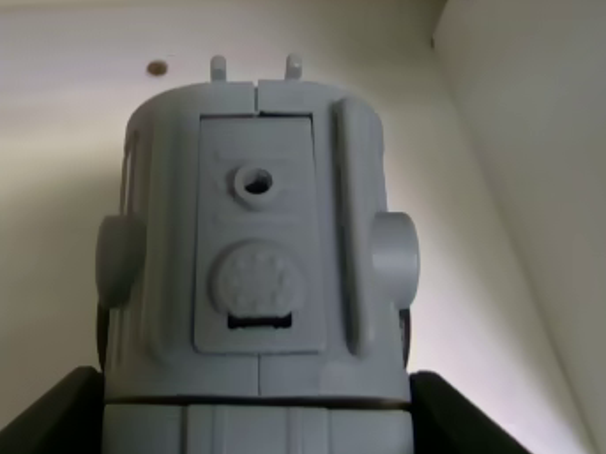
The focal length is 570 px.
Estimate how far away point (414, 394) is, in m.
0.080
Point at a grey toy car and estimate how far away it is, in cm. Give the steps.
Pixel: (251, 251)
Edges: (101, 303), (409, 303)
Span in pixels = 409 - 101 = 308 px
Real span: about 4.5 cm
Depth = focal length * real span / span in pixels = 570 * 4.5 / 308 = 8.3 cm
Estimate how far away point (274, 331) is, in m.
0.076
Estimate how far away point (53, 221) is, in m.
0.174
